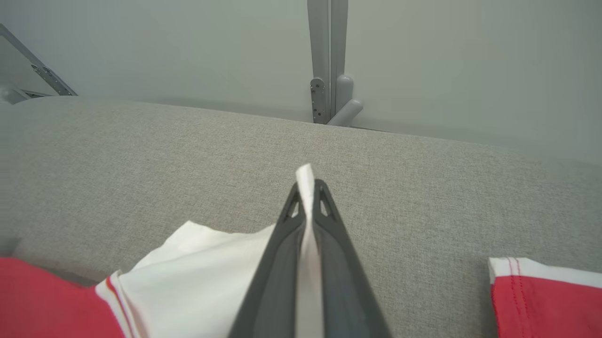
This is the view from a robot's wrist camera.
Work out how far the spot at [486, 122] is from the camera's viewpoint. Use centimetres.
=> About 52.0 cm.
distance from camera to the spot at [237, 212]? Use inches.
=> About 8.9 in.
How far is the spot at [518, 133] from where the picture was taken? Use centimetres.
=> About 51.7 cm.
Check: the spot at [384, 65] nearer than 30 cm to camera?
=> No.
